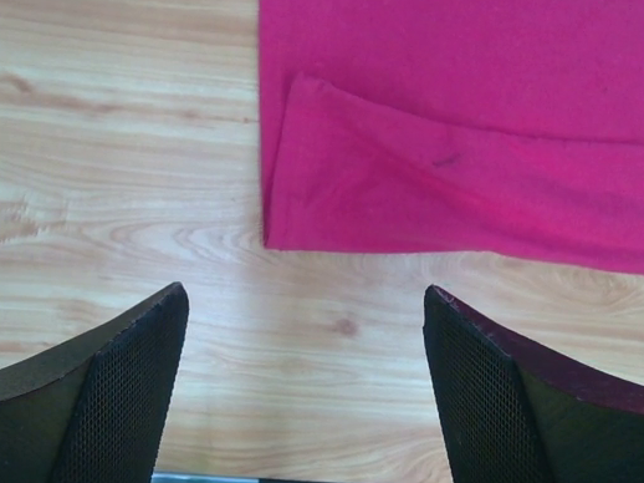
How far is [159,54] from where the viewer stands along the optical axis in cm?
31.5

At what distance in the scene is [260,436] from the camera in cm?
34.6

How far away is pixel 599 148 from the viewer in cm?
34.6

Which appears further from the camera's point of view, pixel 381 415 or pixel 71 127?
pixel 381 415

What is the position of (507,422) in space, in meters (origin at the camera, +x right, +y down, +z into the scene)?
(0.033, 0.032, 0.088)

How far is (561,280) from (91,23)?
0.370m

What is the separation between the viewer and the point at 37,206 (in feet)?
1.040

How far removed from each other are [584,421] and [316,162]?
0.277m

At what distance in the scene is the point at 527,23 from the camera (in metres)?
0.333

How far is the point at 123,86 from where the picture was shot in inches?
12.39

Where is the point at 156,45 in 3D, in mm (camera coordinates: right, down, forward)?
(-110, -130, 314)

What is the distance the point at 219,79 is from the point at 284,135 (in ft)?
0.188

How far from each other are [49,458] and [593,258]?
371 mm

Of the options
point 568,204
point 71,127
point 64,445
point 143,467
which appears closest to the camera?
point 64,445

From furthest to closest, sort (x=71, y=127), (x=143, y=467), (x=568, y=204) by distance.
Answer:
1. (x=568, y=204)
2. (x=71, y=127)
3. (x=143, y=467)

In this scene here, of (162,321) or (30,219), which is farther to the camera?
(30,219)

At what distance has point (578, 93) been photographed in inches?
13.44

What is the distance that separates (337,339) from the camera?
34.4cm

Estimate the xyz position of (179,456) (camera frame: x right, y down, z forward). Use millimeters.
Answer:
(-101, 153, 343)

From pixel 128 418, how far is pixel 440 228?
10.84 inches

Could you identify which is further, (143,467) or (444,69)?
(444,69)

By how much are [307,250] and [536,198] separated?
0.166 metres

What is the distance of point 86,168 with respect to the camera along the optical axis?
0.318 m
